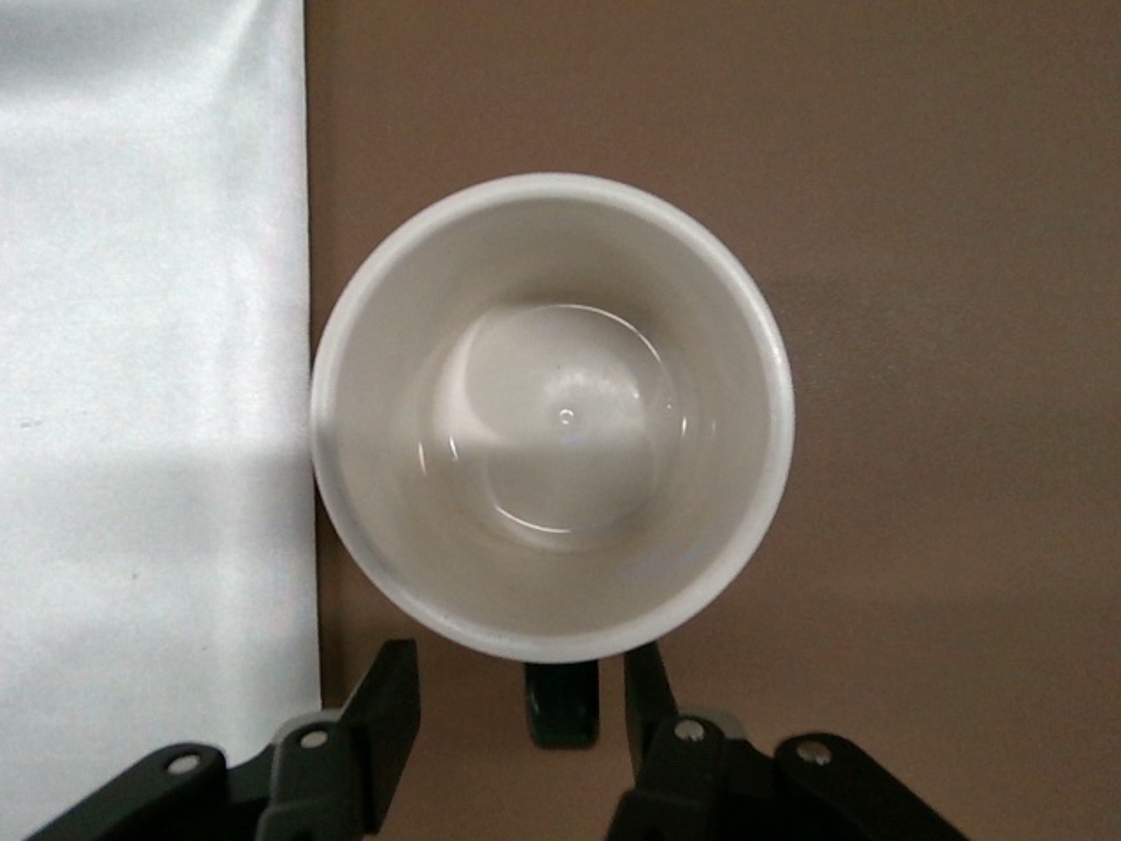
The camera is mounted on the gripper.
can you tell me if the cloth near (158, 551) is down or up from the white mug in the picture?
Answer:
Down.
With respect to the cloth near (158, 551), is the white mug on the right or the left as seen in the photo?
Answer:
Right.
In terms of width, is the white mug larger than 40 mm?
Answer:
Yes.
